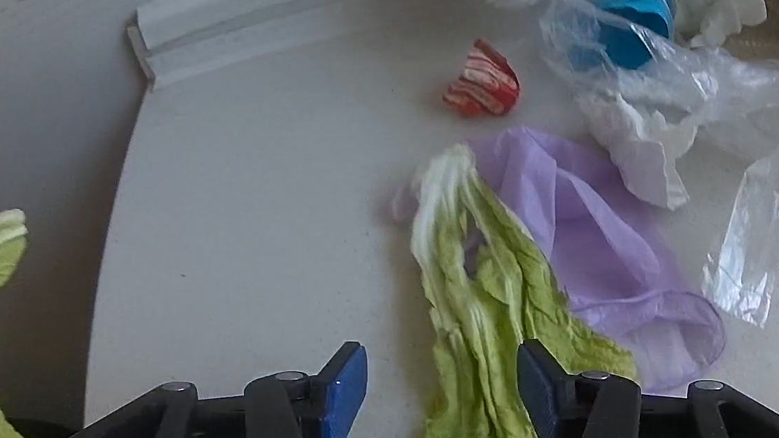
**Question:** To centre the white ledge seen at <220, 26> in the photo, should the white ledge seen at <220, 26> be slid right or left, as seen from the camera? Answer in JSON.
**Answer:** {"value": "right"}

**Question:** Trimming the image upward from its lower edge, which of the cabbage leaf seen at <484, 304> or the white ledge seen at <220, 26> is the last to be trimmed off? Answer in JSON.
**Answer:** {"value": "the white ledge"}

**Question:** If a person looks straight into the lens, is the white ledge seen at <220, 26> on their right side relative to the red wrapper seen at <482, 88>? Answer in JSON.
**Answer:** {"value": "yes"}

